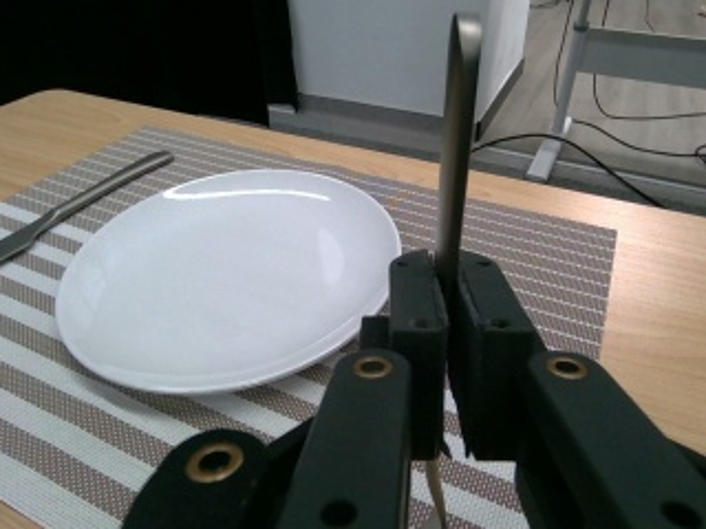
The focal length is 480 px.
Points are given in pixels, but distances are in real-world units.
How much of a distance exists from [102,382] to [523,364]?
0.811 ft

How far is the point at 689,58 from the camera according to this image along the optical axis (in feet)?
4.54

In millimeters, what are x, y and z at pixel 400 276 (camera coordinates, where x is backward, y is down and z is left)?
(-95, 2, -10)

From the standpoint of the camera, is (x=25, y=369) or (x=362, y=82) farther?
(x=362, y=82)

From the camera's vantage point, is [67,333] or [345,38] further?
[345,38]

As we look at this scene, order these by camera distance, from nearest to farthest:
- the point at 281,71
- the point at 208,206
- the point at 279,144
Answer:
the point at 208,206
the point at 279,144
the point at 281,71

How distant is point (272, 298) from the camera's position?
29.2 cm

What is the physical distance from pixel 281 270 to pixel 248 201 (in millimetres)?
82

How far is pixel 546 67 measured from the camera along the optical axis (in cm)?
225.3

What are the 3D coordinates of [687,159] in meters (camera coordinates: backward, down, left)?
(-1.551, -0.364, -1.158)

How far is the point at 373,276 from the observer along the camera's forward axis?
0.29m

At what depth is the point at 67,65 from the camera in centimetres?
122.2

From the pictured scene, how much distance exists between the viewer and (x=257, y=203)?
0.36 metres

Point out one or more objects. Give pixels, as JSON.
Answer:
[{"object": "utensil", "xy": [460, 133]}]

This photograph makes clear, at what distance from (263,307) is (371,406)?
231 millimetres

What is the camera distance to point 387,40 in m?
1.67

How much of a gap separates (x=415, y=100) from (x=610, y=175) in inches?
28.75

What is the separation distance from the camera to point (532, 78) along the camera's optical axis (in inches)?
85.18
